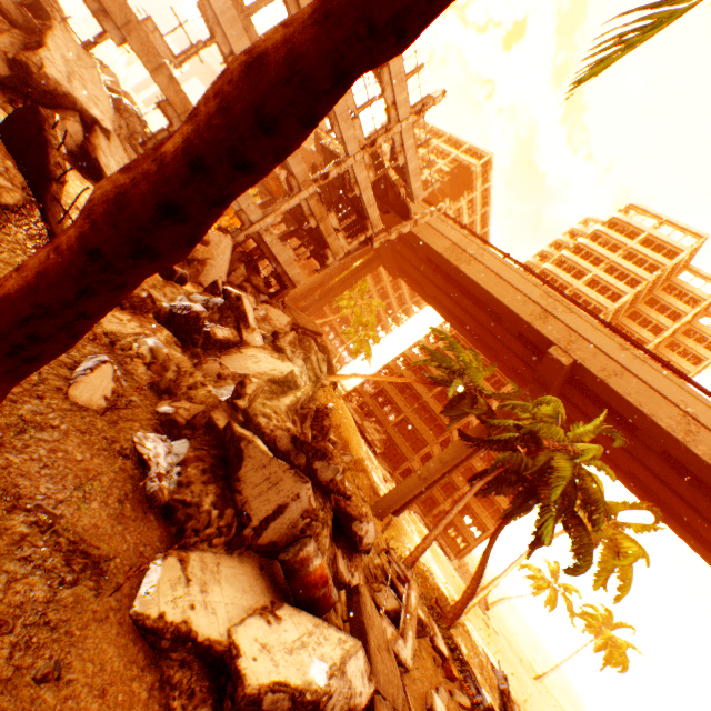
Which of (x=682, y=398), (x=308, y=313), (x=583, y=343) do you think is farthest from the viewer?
(x=308, y=313)

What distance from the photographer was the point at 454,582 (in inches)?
1216

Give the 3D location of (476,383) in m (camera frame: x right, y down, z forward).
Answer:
(6.89, 1.62, 20.31)

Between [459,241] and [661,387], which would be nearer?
[661,387]

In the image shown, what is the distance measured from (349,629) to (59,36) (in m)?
15.9

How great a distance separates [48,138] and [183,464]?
6.89 m

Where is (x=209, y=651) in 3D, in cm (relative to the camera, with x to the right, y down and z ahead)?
(-147, 298, 358)

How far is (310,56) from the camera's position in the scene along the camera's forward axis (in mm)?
1444

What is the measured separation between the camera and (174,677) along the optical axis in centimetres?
338

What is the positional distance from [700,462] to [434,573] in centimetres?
1763

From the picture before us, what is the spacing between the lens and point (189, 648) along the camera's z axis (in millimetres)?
3529

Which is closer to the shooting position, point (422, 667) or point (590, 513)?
point (422, 667)

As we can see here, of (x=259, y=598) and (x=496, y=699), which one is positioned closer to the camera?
(x=259, y=598)

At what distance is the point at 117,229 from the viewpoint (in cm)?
166

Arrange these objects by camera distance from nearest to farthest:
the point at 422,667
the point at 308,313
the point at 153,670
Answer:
1. the point at 153,670
2. the point at 422,667
3. the point at 308,313

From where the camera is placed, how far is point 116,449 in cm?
471

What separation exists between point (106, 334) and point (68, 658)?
5.05 meters

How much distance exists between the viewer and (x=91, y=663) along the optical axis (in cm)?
293

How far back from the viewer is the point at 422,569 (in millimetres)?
24625

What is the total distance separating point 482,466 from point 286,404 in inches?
1610

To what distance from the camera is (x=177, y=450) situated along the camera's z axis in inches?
220

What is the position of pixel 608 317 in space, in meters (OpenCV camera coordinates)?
(31.06, -4.71, 43.69)

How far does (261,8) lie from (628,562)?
1332 inches
